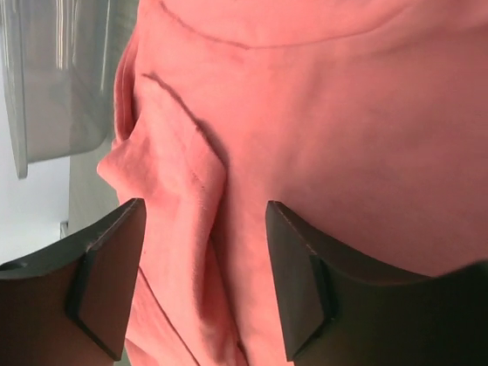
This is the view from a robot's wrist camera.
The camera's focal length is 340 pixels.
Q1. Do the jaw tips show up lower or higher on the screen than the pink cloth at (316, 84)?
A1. lower

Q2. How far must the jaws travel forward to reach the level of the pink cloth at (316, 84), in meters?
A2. 0.023 m

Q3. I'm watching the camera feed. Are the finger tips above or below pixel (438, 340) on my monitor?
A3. above

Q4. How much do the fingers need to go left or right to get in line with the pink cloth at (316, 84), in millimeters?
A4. 42 mm right

